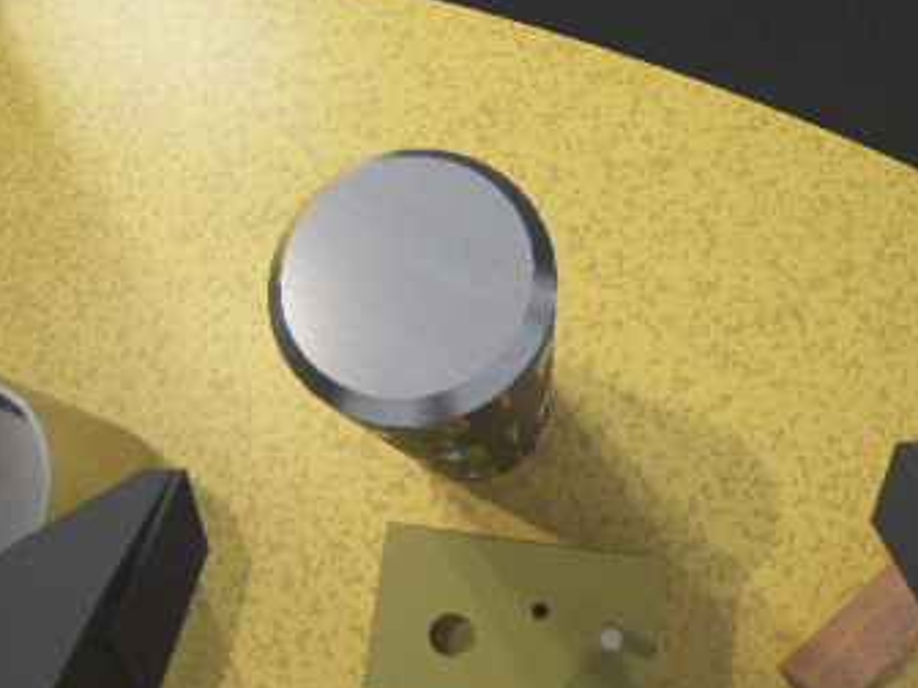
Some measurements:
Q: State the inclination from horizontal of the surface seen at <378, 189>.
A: 0°.
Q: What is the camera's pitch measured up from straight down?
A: 16°.
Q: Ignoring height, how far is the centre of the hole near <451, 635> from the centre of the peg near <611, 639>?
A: 4 cm.
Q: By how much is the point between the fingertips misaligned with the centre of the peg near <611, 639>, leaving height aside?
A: 3 cm.
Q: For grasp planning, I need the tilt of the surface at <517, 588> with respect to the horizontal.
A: 0°.
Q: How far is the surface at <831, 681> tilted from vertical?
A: 89°.
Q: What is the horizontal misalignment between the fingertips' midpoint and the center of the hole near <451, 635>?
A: 4 cm.
